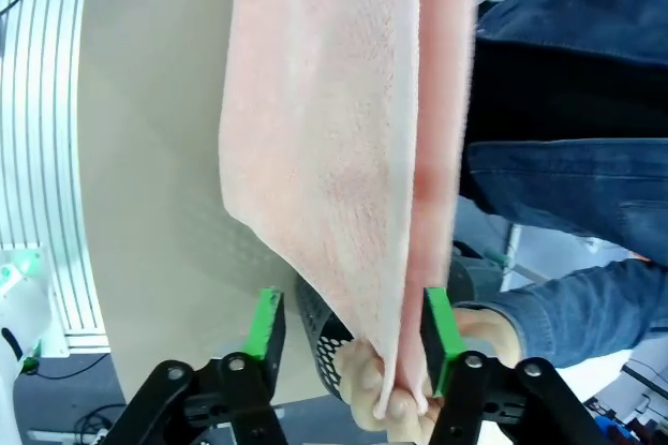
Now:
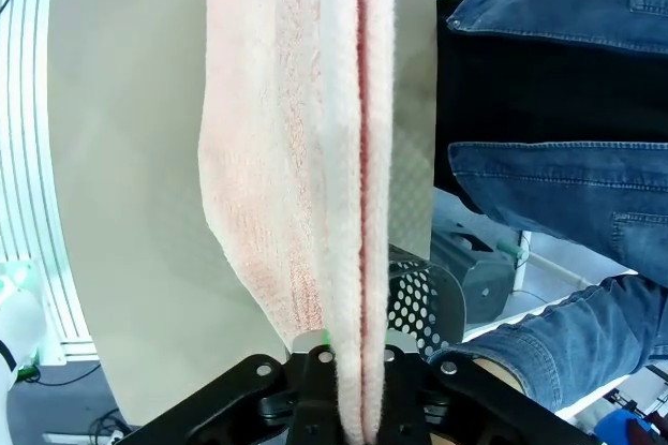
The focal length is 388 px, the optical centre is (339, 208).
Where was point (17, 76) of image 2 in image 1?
[37, 62]
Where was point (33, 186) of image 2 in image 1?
[47, 173]
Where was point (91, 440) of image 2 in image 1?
[76, 438]
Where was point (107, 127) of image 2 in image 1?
[137, 117]
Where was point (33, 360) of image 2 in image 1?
[35, 352]
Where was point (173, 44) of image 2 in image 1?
[207, 41]
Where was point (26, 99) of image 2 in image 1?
[44, 85]
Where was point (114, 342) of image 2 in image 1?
[127, 332]
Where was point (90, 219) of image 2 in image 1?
[113, 207]
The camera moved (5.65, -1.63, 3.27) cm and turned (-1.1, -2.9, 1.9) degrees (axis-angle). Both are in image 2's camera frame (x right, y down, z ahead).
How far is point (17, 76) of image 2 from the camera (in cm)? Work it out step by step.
Match in image 1: (37, 62)
Lens distortion: too large to triangulate
Depth by eye ≈ 49.0 cm
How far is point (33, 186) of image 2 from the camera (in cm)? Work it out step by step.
Match in image 1: (47, 173)
Lens distortion: too large to triangulate
Depth by eye ≈ 54.9 cm
